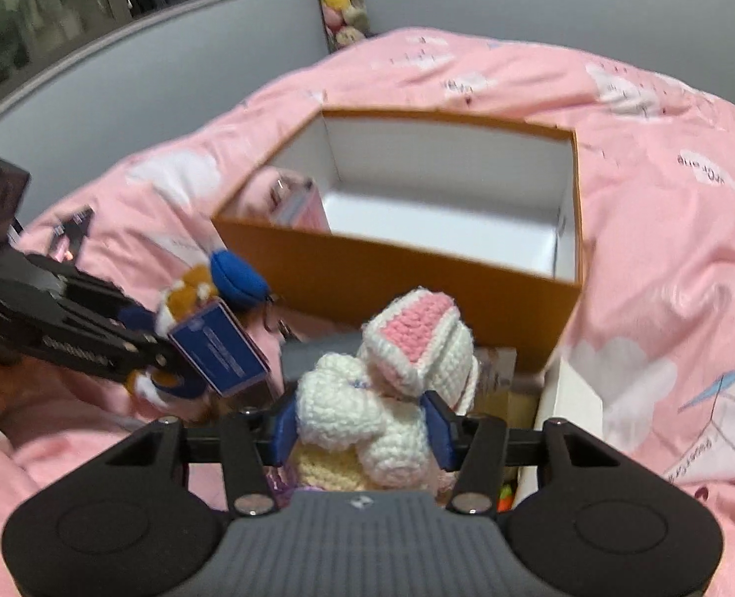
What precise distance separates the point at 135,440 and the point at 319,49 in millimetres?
2491

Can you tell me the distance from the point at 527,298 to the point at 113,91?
162.1 centimetres

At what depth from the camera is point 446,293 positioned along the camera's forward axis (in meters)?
0.253

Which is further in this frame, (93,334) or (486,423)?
(93,334)

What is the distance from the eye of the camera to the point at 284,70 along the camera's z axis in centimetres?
180.2

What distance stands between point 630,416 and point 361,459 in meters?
0.229

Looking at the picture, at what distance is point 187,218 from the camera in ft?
1.184

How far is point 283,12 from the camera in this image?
159.8cm

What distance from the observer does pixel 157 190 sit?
14.14 inches

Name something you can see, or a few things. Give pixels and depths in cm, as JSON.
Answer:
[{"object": "crochet bunny", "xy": [395, 397], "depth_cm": 13.0}]

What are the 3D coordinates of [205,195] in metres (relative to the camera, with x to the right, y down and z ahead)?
(-0.178, -0.114, 0.372)

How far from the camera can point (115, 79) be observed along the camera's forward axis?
40.81 inches

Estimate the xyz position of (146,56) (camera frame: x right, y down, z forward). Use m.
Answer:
(-0.923, -1.030, 1.102)

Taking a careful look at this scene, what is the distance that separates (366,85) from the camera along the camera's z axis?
69.1 centimetres

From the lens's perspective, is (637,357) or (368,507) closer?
(368,507)

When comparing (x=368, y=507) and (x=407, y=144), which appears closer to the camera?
(x=368, y=507)

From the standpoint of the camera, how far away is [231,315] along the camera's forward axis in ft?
0.654

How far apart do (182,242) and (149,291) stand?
6.5cm
